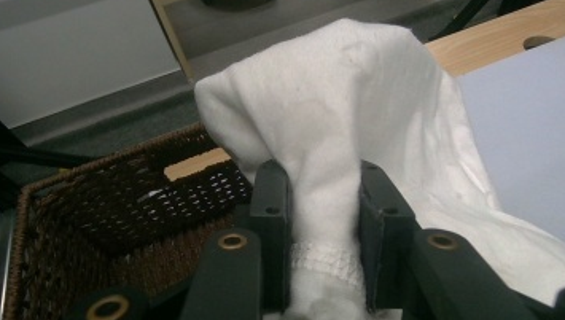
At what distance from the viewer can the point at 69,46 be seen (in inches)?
46.34

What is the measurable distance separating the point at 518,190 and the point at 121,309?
1.210 feet

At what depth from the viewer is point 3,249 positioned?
1.09m

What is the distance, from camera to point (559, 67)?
0.41 metres

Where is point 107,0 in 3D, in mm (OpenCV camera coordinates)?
(-572, -520, 1124)

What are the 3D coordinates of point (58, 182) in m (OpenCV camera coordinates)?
(-0.162, 0.016, 0.246)

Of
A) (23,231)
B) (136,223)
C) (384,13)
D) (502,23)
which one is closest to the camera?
(23,231)

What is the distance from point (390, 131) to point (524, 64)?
0.40 m

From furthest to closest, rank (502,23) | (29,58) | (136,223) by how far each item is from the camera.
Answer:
(29,58), (502,23), (136,223)

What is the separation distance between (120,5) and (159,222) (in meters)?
1.10

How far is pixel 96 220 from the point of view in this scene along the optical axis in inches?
11.22

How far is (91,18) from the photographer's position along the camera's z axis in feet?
3.75

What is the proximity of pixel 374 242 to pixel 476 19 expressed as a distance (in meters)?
1.71

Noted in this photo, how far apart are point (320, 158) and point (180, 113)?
1328 millimetres

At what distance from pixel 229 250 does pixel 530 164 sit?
376mm

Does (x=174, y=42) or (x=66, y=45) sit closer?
(x=66, y=45)

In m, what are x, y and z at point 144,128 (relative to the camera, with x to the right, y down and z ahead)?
(-0.533, -0.122, 1.322)

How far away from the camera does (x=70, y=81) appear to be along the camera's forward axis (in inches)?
49.87

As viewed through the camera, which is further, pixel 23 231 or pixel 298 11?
pixel 298 11

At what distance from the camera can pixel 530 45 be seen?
1.565 feet

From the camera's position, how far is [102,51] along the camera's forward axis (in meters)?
1.24

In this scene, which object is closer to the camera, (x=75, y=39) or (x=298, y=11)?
(x=75, y=39)

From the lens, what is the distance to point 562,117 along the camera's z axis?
1.216 ft
